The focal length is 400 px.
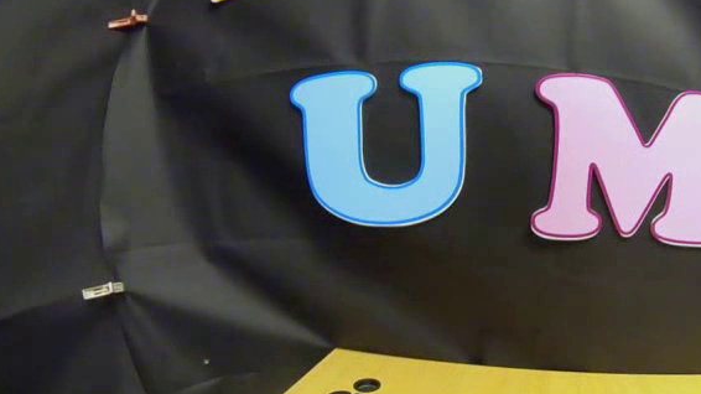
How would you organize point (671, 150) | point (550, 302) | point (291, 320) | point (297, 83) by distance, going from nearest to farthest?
point (671, 150), point (550, 302), point (297, 83), point (291, 320)

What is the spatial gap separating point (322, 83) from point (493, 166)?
345mm

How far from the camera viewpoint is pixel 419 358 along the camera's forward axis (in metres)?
0.750

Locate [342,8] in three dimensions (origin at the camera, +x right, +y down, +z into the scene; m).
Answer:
(-0.045, -0.414, 0.689)

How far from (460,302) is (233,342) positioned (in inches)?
19.63

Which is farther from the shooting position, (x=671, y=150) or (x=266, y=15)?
(x=266, y=15)

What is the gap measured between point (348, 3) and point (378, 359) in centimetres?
82.0

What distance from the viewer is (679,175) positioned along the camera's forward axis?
48.3 cm

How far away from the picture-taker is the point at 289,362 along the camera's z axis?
812mm

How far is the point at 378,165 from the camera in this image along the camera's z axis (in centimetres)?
67.7

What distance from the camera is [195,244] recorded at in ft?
2.664

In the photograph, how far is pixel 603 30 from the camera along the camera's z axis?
522 mm

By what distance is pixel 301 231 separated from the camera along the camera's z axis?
0.772 m

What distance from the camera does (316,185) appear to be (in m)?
0.725

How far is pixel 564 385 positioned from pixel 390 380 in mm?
341

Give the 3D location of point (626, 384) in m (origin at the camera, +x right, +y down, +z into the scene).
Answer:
(0.512, 0.392, 0.533)

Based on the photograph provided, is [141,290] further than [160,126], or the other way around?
[160,126]

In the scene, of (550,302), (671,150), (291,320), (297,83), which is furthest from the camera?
(291,320)

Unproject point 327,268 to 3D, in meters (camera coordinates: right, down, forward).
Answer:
(-0.047, 0.155, 0.767)

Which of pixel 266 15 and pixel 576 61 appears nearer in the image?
pixel 576 61

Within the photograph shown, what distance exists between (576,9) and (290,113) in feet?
1.772

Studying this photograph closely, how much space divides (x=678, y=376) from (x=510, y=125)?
66.2 cm

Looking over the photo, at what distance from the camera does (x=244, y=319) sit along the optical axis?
0.798 m
